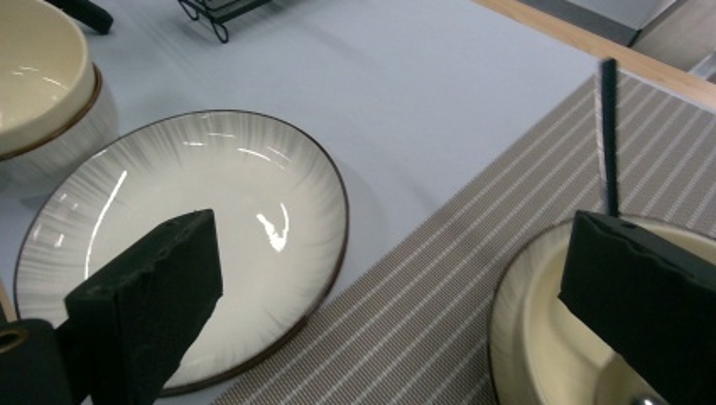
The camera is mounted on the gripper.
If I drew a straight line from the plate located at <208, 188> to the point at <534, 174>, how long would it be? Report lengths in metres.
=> ~0.240 m
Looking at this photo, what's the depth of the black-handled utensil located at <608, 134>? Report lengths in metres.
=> The depth is 0.162 m.
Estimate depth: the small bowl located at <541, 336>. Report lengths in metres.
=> Close to 0.191 m.
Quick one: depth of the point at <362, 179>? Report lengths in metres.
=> Somewhere near 0.276 m.
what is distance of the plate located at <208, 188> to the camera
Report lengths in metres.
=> Close to 0.255 m.
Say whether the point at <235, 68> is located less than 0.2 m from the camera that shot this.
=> No.
